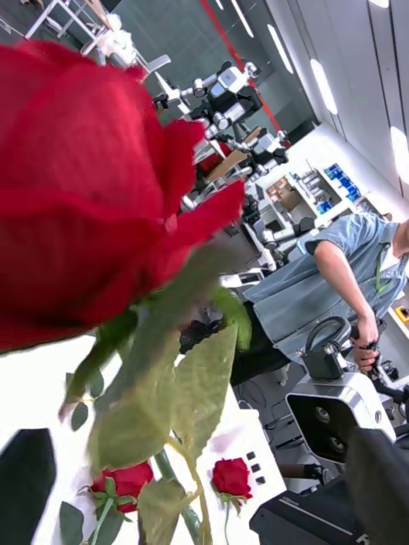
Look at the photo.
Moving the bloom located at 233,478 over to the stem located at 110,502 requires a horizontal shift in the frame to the left.
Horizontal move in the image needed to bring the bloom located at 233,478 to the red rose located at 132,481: left.
